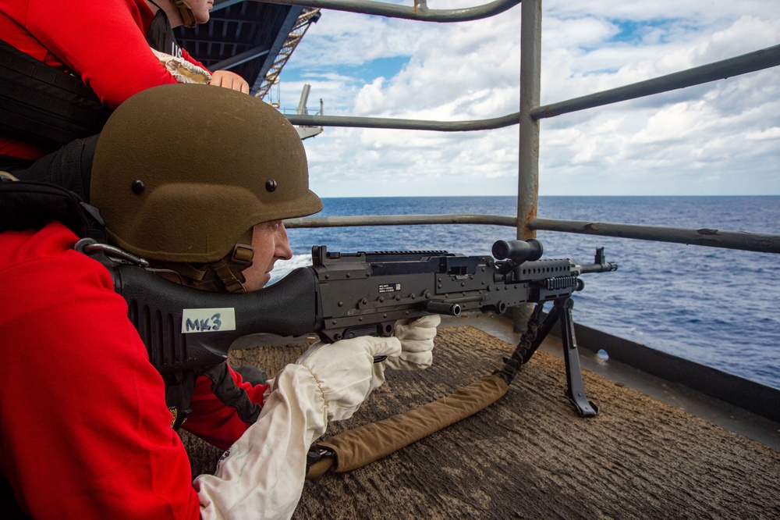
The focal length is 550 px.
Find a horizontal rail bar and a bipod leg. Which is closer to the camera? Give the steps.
Horizontal rail bar: at (406, 122), depth ≈ 185.9 cm
Bipod leg: at (572, 360), depth ≈ 132.5 cm
Compare the depths: 132.5 < 185.9
Closer: bipod leg
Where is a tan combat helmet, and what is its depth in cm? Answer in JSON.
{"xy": [197, 178], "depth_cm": 75.5}
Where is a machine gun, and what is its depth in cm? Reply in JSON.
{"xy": [342, 301], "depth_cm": 94.2}
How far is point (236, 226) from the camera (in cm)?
78.0
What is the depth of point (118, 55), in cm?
76.7
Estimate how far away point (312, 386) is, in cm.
82.3
